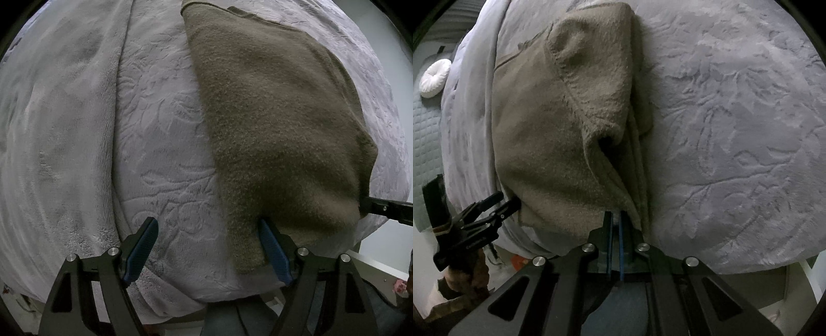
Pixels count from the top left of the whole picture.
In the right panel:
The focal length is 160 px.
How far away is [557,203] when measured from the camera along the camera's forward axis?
0.508 feet

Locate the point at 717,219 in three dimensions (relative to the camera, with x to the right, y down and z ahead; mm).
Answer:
(84, 35, 110)

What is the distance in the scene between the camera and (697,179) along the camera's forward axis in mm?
114

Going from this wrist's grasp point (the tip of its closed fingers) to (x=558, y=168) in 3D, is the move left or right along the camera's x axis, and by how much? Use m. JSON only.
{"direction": "left", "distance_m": 0.055}

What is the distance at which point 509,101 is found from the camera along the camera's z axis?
0.506 ft

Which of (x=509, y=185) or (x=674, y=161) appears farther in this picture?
(x=509, y=185)

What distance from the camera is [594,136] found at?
10.2 cm

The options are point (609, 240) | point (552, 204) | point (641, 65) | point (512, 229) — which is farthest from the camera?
point (512, 229)

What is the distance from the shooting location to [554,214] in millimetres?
156

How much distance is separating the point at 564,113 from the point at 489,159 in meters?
0.25

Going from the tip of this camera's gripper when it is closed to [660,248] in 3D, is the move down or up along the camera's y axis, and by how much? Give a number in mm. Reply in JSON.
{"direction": "down", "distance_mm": 32}

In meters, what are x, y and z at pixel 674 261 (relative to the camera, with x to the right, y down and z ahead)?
(0.030, 0.044, 0.071)

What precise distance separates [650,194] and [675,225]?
0.04 metres

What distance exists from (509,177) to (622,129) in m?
0.16

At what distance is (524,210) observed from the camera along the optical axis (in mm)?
187

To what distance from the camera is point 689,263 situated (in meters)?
0.07

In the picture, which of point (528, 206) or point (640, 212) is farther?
point (528, 206)

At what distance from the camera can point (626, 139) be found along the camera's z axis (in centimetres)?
11.9

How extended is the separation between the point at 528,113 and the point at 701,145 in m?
0.17

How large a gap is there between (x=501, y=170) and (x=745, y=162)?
26.8 cm

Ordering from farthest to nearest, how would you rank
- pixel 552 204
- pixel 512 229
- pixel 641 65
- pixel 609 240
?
pixel 512 229 → pixel 552 204 → pixel 641 65 → pixel 609 240

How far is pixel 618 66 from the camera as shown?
4.07 inches

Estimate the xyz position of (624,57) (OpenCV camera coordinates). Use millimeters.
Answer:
(6, -97, 101)

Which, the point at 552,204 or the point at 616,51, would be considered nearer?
the point at 616,51

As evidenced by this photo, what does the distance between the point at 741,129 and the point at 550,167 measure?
0.17m

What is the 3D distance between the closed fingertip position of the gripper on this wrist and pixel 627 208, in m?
0.02

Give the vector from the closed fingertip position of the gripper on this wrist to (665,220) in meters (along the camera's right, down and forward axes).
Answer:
(0.041, 0.002, 0.002)
